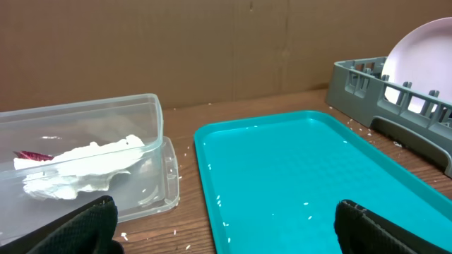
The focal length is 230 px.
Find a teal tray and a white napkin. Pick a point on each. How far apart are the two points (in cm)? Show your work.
Teal tray: at (304, 176), depth ≈ 36.1 cm
White napkin: at (78, 166), depth ≈ 26.8 cm
Offset across the image ≈ 29.9 cm
Depth offset = 36.1 − 26.8 = 9.3 cm
Straight-line distance = √(offset across the image² + depth offset²) = √(29.9² + 9.3²) = 31.3 cm
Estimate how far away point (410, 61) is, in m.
0.49
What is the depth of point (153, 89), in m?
0.58
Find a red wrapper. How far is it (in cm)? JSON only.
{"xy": [32, 155], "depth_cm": 35.9}
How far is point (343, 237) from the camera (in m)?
0.09
